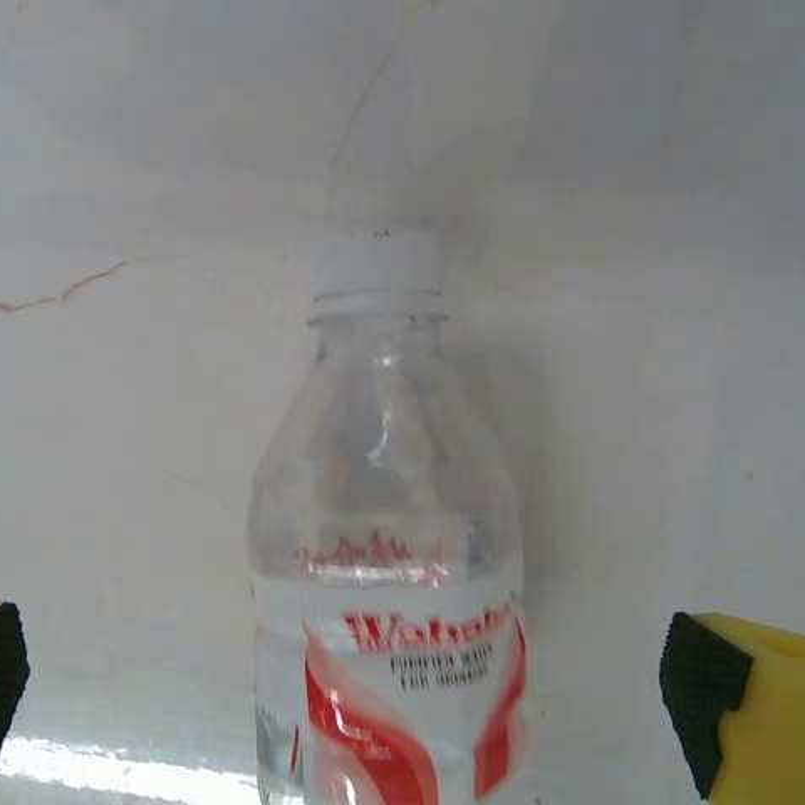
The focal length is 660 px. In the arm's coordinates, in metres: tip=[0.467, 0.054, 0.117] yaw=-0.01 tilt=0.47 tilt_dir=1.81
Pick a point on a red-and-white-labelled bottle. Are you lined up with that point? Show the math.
Red-and-white-labelled bottle: at (388, 587)
Going straight down, the gripper lands at: (364, 571)
Error right in the picture ≈ 0.005 m
Error up in the picture ≈ -0.002 m
Picture right, in the arm's axes = (cos(yaw), sin(yaw)) = (cos(-0.01), sin(-0.01)) = (1.000, -0.010)
Picture up, in the arm's axes = (-sin(yaw), cos(yaw)) = (0.010, 1.000)
Move = error right · picture right + error up · picture up = 0.005 · (1.000, -0.010) + (-0.002) · (0.010, 1.000) = (0.005, -0.002) m
New position = tip + move = (0.467, 0.054) + (0.005, -0.002) = (0.472, 0.052) m
Length of the move = √(0.005² + (-0.002)²) = 0.005 m
Lined up (within 0.02 m)? 0.005 < 0.02, so yes
